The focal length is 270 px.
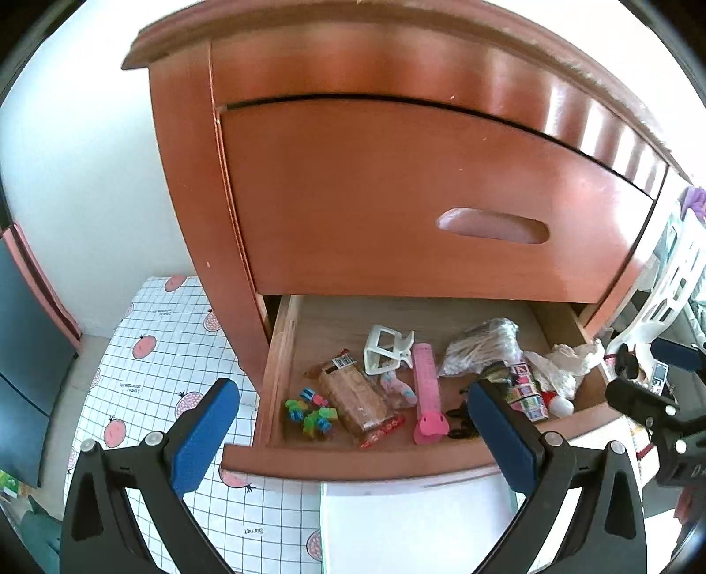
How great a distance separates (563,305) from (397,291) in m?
0.261

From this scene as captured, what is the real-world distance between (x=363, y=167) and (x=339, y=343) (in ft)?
0.689

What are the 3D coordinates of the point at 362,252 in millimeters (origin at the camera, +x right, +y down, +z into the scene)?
(9, -37, 197)

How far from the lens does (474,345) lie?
0.264 m

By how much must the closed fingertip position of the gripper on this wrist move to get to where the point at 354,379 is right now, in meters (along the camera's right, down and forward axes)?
(0.004, 0.039, 0.130)

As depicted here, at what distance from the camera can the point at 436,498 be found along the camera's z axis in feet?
1.067

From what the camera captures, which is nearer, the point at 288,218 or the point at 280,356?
the point at 288,218

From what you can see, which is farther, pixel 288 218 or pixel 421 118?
pixel 288 218

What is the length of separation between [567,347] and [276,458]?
28.5 centimetres

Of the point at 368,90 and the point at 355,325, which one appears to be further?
the point at 355,325

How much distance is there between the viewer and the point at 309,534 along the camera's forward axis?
0.290m

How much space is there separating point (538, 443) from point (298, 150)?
0.180m

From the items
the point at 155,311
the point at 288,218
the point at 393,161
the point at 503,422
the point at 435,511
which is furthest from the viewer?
the point at 155,311

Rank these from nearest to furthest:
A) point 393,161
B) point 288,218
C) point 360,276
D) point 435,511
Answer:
point 393,161
point 288,218
point 360,276
point 435,511

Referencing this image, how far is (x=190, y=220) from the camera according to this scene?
0.166 metres

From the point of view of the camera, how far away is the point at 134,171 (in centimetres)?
45.2

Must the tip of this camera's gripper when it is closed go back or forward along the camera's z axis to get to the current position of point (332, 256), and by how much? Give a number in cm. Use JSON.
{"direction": "forward", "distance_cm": 6.9}

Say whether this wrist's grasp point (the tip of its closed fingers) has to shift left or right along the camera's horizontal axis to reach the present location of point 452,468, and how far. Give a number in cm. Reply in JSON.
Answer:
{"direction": "right", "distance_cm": 6.2}

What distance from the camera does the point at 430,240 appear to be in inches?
7.43

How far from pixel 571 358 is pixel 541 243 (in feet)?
0.421

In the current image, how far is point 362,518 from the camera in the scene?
309 millimetres

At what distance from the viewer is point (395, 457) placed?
0.465ft

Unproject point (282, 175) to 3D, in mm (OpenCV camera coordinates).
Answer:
(-43, -80, 153)

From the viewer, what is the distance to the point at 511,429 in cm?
7.2

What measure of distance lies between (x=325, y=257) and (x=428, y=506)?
0.388 m

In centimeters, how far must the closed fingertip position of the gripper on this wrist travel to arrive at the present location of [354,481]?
6.7

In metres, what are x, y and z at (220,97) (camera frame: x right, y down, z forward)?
(-0.076, -0.120, 0.110)
